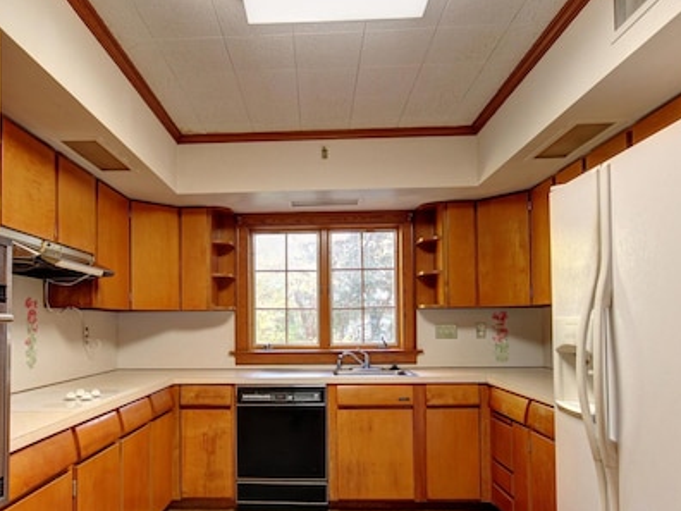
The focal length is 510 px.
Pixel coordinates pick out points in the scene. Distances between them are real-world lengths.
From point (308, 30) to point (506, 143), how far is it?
128 centimetres

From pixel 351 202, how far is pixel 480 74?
1.26 metres

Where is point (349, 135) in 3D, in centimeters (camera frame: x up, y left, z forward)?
(76, -4, 335)

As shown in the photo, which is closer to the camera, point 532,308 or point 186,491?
point 186,491

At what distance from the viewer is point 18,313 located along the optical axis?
2357 millimetres

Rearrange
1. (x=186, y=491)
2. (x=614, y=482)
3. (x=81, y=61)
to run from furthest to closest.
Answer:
(x=186, y=491), (x=81, y=61), (x=614, y=482)

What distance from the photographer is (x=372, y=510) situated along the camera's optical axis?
3194 millimetres

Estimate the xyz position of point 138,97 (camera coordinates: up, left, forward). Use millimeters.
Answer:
(802, 1039, 2566)

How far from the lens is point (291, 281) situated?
3.98 m

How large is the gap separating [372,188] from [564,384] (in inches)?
74.1

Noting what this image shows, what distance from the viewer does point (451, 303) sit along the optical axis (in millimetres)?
3602

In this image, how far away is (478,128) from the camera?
3321mm

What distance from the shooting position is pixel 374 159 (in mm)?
3351

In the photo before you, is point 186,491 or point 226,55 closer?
point 226,55

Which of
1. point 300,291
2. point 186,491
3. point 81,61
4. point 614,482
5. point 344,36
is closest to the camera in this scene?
point 614,482

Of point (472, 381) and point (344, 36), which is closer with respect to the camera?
point (344, 36)

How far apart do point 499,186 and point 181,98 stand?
201 centimetres

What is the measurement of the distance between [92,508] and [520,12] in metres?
2.64

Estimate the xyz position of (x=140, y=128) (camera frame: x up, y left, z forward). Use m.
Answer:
(0.65, 1.03, 2.56)

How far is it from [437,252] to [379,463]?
155 cm

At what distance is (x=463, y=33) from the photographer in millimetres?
2306

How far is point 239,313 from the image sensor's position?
3866mm

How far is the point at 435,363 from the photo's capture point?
3927 millimetres
